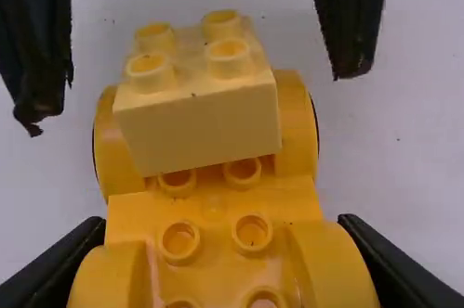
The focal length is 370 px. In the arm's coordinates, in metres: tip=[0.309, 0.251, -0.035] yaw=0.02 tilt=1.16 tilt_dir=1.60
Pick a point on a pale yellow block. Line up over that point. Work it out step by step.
Pale yellow block: at (205, 132)
Spot straight below the gripper: (225, 236)
Error right in the picture ≈ -0.004 m
Error up in the picture ≈ 0.012 m
Picture right, in the arm's axes = (cos(yaw), sin(yaw)) = (cos(0.02), sin(0.02)) = (1.000, 0.020)
Picture up, in the arm's axes = (-sin(yaw), cos(yaw)) = (-0.020, 1.000)
Move = error right * picture right + error up * picture up = -0.004 * (1.000, 0.020) + 0.012 * (-0.020, 1.000) = (-0.004, 0.012) m
New position = tip + move = (0.309, 0.251) + (-0.004, 0.012) = (0.305, 0.263) m
Distance to move = sqrt((-0.004)^2 + 0.012^2) = 0.013 m
Lined up before the move (within 0.02 m)? 0.013 < 0.02, so yes
